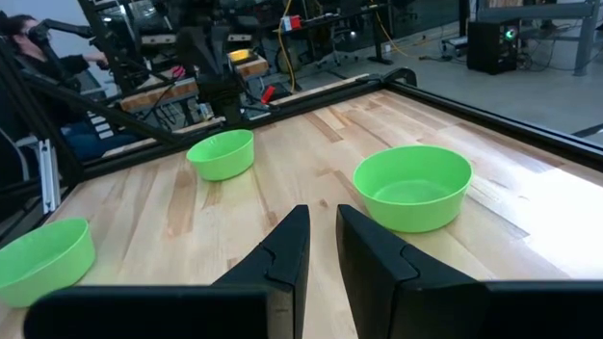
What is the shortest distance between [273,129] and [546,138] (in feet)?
1.551

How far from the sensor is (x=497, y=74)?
3.040 m

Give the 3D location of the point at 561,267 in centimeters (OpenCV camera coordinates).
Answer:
(20.5, 7.7, 24.8)

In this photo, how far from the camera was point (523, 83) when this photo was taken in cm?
274.3

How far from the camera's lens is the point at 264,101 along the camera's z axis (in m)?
0.775

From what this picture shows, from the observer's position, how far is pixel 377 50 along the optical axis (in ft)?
14.487

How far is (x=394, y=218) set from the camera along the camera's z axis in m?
0.308

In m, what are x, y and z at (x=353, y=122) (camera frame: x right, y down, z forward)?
(0.100, -0.091, 0.612)

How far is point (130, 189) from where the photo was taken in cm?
57.5

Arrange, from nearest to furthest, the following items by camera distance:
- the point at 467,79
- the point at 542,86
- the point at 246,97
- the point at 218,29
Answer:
the point at 218,29
the point at 246,97
the point at 542,86
the point at 467,79

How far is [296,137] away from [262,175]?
0.141 metres

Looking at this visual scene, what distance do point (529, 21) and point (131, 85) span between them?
11.213 feet

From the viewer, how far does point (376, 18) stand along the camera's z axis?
4.350 metres

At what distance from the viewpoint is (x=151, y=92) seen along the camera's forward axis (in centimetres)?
153.1

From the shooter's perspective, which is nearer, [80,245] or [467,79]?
[80,245]

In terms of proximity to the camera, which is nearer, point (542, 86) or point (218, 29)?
point (218, 29)

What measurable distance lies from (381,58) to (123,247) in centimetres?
451.0

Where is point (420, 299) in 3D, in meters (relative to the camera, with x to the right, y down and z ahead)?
(0.020, 0.022, 0.053)

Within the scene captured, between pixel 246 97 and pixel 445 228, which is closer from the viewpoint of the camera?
pixel 445 228

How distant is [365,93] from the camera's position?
2.455ft

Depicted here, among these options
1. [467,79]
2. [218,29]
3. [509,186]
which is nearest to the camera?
[509,186]

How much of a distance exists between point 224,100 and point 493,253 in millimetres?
571

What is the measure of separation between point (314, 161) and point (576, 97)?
8.995ft
